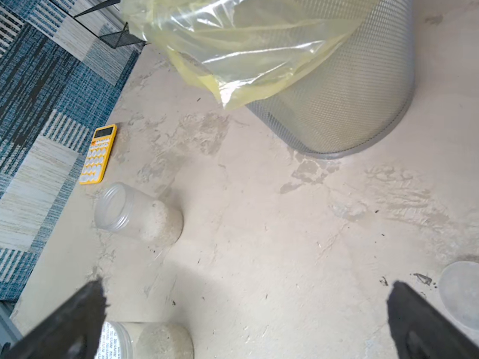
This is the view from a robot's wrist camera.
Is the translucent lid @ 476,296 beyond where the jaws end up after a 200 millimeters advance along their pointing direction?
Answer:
nope
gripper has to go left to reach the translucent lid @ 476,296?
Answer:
nope
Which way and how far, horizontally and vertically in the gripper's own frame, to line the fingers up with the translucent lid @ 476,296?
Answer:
right by 214 millimeters; down by 157 millimeters
